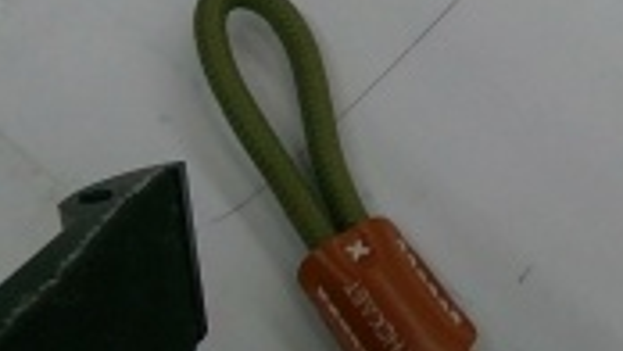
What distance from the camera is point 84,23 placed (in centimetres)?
19.6

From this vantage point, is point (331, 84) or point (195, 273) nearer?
point (195, 273)

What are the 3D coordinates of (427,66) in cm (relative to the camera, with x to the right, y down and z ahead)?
(2.8, -2.6, 18.1)

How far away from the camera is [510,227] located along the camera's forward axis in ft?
0.538

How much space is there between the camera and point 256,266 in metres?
0.168

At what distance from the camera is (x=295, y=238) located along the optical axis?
170mm

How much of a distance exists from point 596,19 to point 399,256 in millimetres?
79

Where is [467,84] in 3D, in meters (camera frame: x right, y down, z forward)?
(0.036, -0.021, 0.177)

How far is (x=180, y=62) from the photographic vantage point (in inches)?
7.44

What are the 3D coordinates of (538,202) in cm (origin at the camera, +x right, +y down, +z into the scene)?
(5.0, 0.6, 16.5)

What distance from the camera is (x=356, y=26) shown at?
0.187 metres

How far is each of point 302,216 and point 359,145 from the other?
0.079 ft

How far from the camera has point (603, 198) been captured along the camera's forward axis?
0.535 feet

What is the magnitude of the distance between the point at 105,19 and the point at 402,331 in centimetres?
10.5

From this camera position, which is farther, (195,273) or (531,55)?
(531,55)

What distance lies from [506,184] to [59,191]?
0.097 meters

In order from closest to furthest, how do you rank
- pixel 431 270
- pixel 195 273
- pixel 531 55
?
pixel 195 273
pixel 431 270
pixel 531 55

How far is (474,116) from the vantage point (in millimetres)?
175

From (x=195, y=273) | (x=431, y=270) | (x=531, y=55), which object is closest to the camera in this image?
(x=195, y=273)

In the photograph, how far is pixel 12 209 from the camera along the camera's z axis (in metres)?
0.181

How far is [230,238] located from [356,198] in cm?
2.8

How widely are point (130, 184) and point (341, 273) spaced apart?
0.066m
